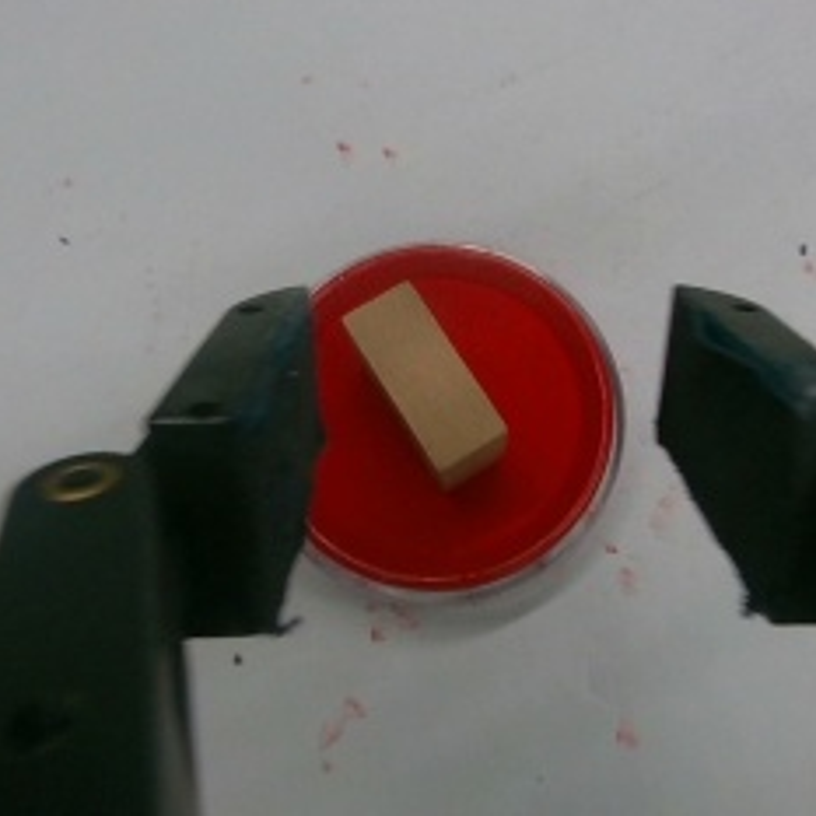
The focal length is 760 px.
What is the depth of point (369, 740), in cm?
15.6
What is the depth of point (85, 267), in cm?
18.8
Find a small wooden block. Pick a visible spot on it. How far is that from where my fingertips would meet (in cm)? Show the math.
Where the fingertips would meet: at (485, 363), depth: about 10.8 cm
Small wooden block: at (422, 383), depth: about 13.9 cm
Forward = object depth - fingertip depth = 13.9 - 10.8 = 3.1 cm
Right of the fingertips: about -1.0 cm
Down from the fingertips: about 0.2 cm
Total distance = sqrt(forward^2 + right^2 + down^2) = sqrt(3.1^2 + (-1.0)^2 + 0.2^2) = 3.3 cm
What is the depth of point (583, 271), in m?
0.187
